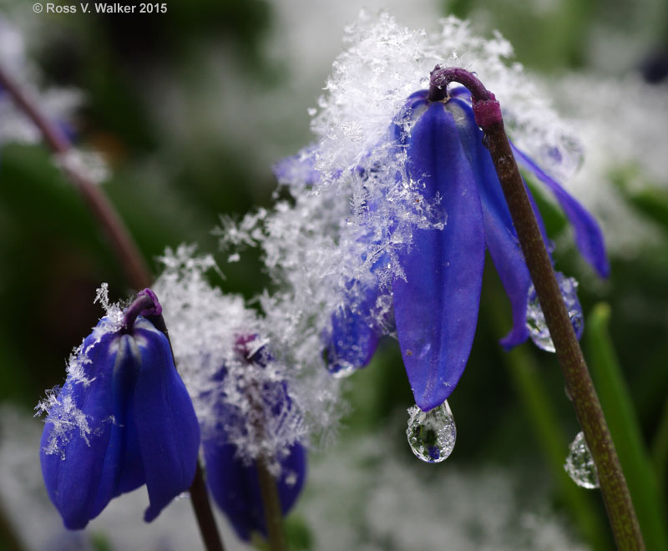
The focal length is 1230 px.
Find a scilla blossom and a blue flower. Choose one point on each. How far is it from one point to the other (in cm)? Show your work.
Scilla blossom: pixel (118, 423), depth ≈ 5.3 cm
Blue flower: pixel (450, 249), depth ≈ 5.3 cm
Gap in the image plane ≈ 1.6 cm
Depth gap = 5.3 − 5.3 = 0.0 cm
Straight-line distance = √(gap in the image plane² + depth gap²) = √(1.6² + 0.0²) = 1.6 cm
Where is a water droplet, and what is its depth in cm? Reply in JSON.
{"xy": [539, 318], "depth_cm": 5.7}
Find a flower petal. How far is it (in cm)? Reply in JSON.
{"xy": [440, 265], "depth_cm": 5.3}
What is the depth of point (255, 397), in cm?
5.9
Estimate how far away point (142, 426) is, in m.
0.05
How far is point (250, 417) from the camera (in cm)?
6.0
